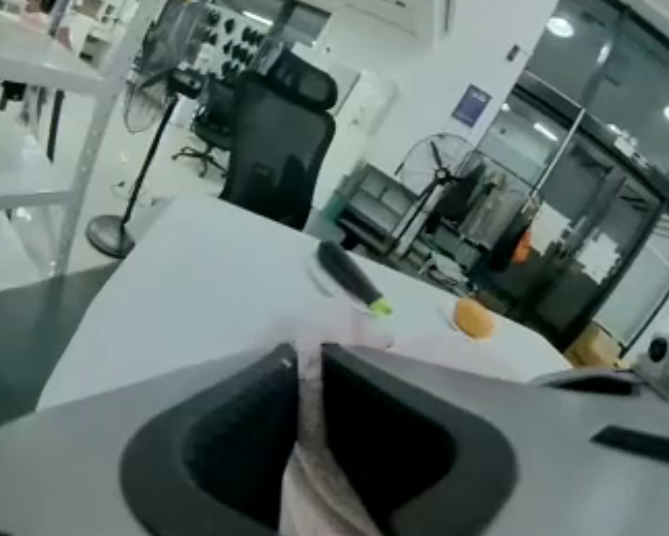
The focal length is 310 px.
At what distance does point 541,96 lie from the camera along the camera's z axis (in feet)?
9.652

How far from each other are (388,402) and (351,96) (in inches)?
140.05

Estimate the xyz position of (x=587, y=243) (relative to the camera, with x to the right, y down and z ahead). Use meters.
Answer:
(3.062, -0.155, 3.299)

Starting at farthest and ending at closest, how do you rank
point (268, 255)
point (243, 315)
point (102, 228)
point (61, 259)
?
point (102, 228)
point (61, 259)
point (268, 255)
point (243, 315)

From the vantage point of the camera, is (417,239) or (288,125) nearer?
(288,125)

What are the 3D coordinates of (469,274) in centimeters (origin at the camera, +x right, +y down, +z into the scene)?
(164.7, 11.5, 376.7)

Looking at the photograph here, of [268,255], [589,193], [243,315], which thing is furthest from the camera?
[589,193]

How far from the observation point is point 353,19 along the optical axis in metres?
3.047

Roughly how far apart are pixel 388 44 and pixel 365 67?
397 mm

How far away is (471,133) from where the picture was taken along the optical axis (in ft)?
10.410

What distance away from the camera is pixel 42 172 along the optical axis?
69.2 cm

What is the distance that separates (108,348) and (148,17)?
33.09 inches

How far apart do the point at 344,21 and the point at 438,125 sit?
176.3cm

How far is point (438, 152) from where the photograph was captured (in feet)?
8.803

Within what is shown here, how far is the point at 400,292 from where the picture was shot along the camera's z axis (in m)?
0.630

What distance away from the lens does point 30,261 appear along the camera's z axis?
37.94 inches

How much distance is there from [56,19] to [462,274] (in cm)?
413.6

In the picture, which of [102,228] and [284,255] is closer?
[284,255]

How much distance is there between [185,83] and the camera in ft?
4.007

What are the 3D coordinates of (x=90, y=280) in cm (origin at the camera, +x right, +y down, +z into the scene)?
(-115.6, 11.3, 125.7)

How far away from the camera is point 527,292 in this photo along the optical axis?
11.963 feet

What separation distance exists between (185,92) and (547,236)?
3968 mm
